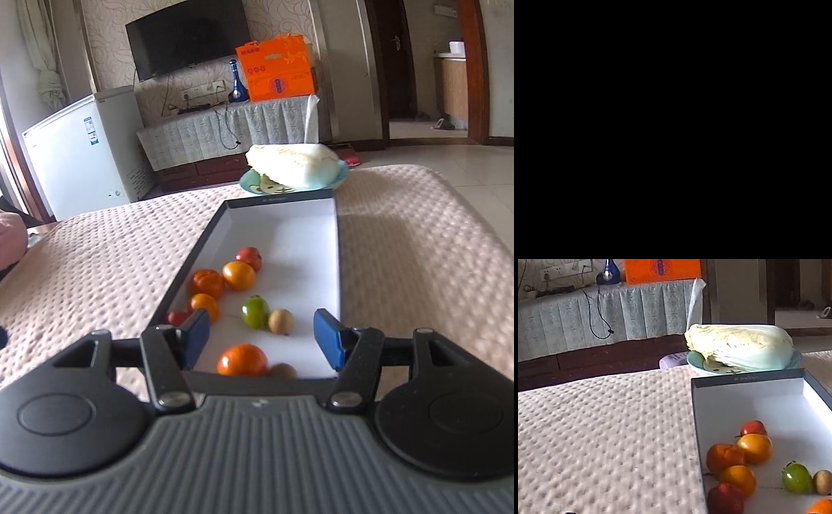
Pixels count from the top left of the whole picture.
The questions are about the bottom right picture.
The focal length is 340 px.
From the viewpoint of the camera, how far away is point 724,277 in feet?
7.19

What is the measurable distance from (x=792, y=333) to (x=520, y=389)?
2.02m

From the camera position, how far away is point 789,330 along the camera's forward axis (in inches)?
102.75

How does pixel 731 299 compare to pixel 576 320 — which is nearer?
pixel 576 320

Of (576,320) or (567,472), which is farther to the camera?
(576,320)

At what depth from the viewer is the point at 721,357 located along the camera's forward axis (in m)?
0.60

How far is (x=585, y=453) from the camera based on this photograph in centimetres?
42.1

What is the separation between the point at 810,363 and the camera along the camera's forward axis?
62.7 cm

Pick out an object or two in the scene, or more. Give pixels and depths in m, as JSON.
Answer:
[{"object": "tablecloth", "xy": [602, 461], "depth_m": 0.402}]

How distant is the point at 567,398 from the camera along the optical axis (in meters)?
0.59

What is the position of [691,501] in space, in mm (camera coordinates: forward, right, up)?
(319, 16, -112)

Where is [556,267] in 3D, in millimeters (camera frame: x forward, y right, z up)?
(2106, -786, 811)

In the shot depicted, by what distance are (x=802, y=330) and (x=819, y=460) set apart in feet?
8.11

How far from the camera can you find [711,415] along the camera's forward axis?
0.46 metres

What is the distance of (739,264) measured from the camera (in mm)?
2163

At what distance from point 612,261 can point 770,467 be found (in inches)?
75.88

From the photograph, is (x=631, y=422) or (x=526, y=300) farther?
(x=526, y=300)

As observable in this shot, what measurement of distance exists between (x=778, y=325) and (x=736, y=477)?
264.2cm
